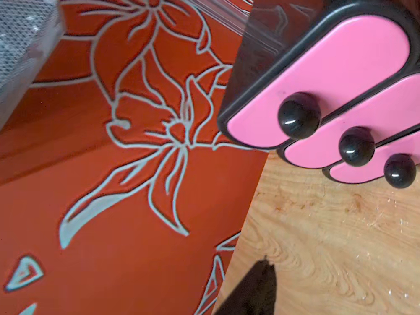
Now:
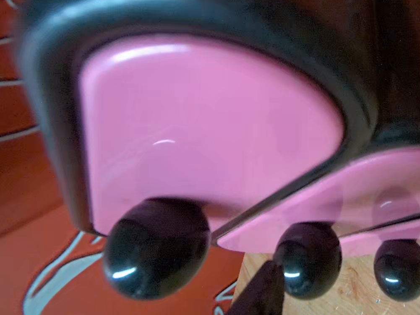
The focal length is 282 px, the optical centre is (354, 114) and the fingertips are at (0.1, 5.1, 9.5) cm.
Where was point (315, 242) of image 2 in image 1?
[363, 137]
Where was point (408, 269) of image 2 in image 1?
[404, 169]
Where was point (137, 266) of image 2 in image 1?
[295, 119]
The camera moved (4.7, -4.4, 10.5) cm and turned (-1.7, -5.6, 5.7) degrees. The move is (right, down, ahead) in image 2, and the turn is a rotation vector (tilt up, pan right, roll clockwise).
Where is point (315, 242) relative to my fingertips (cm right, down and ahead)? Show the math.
Match in image 1: (363, 137)
Lens distortion: small
Without the rotation = (363, 137) rotated by (1.7, 5.6, -5.7) degrees = (393, 126)
Parallax in y = 126 - 242 = -116 px
Pixels from centre = 126 - 114 = 12 px
Depth = (focal length * move down - pixels from centre * move ahead) / parallax = (282 * (-4.4) - 12 * 10.5) / (-116) = (-1240.8 - 126) / (-116) = -1366.8 / (-116) = 11.8 cm
Right of the camera ~ -1.6 cm
Down from the camera ~ 5.0 cm
From the fingertips = (right, down, depth) - fingertips = (-1.6, 5.0, 11.8) - (0.1, 5.1, 9.5) = (-1.7, -0.1, 2.3) cm
Between the fingers? no
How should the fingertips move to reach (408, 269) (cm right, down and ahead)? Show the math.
Match in image 1: (404, 169)
Lens distortion: small
Without the rotation = (404, 169) rotated by (1.7, 5.6, -5.7) degrees = (438, 155)
Parallax in y = 155 - 269 = -114 px
Pixels from centre = 155 - 114 = 41 px
Depth = (focal length * move down - pixels from centre * move ahead) / parallax = (282 * (-4.4) - 41 * 10.5) / (-114) = (-1240.8 - 430.5) / (-114) = -1671.3 / (-114) = 14.7 cm
Right of the camera ~ 2.8 cm
Down from the camera ~ 7.6 cm
From the fingertips = (right, down, depth) - fingertips = (2.8, 7.6, 14.7) - (0.1, 5.1, 9.5) = (2.7, 2.5, 5.2) cm
Between the fingers? no
